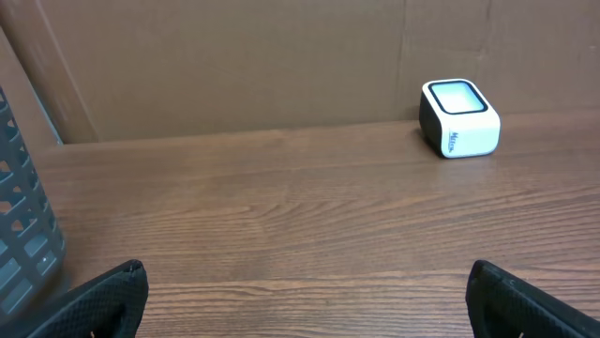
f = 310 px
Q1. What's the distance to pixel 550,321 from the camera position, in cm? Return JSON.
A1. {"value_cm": 6.1}

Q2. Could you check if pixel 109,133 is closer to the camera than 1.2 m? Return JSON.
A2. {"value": true}

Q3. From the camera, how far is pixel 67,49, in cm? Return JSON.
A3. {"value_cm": 59.4}

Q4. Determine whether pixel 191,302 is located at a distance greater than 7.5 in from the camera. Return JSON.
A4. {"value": true}

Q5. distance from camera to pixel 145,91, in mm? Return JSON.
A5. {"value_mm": 627}

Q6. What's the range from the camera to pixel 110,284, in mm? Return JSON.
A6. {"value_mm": 79}

